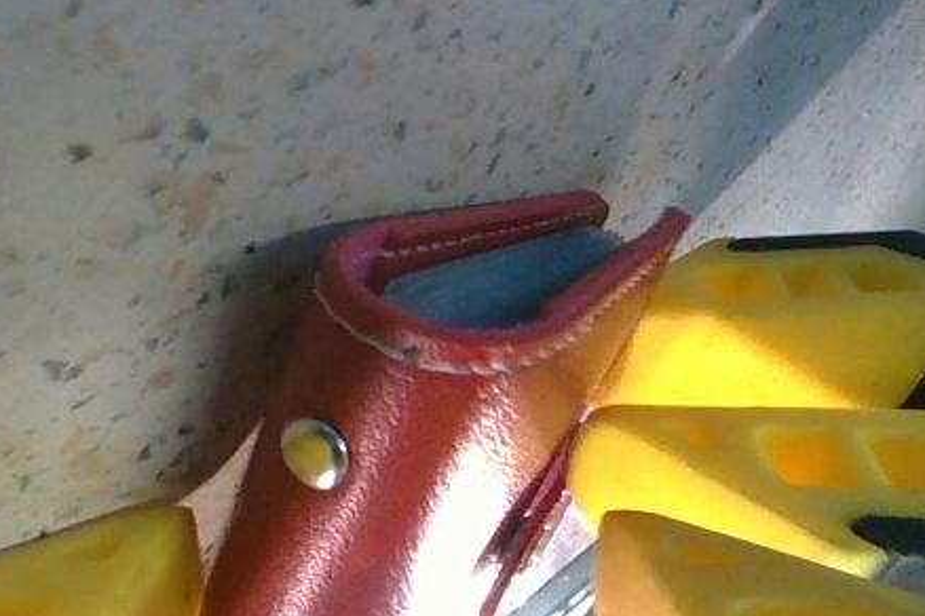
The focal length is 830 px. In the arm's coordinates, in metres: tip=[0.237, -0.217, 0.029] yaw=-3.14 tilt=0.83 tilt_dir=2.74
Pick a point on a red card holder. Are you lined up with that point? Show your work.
Red card holder: pixel (349, 587)
Spot straight below the gripper: (395, 551)
Error right in the image ≈ -0.009 m
Error up in the image ≈ 0.009 m, after correcting for the viewing angle (in raw pixels, the point is below the landing spot)
Image right, in the arm's axes = (cos(yaw), sin(yaw)) = (cos(-3.14), sin(-3.14)) = (-1.000, -0.002)
Image up, in the arm's axes = (-sin(yaw), cos(yaw)) = (0.002, -1.000)
Move = error right * image right + error up * image up = -0.009 * (-1.000, -0.002) + 0.009 * (0.002, -1.000) = (0.009, -0.009) m
Goal = tip + move = (0.237, -0.217) + (0.009, -0.009) = (0.246, -0.226) m
Distance to move = sqrt(0.009^2 + (-0.009)^2) = 0.013 m
Lined up (within 0.02 m)? 0.013 < 0.02, so yes
